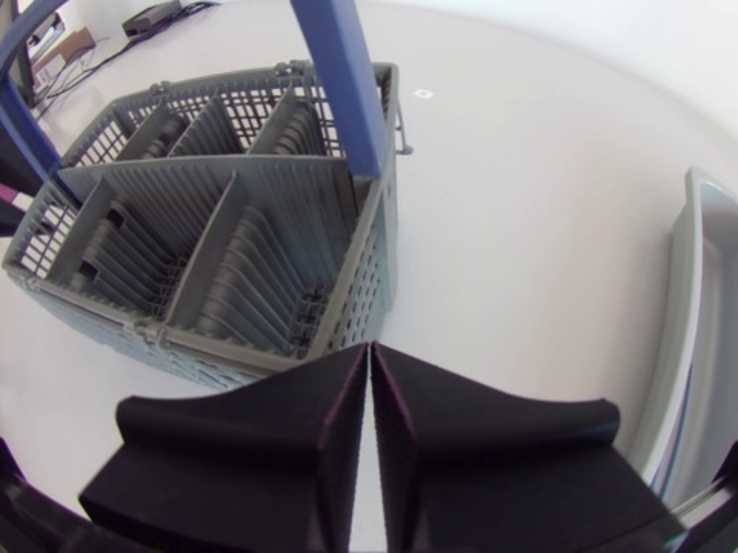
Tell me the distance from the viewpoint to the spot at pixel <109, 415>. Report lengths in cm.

19.5 cm

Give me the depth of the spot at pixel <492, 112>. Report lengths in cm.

30.2 cm

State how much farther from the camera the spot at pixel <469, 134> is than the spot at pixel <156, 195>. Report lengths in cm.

10.8 cm

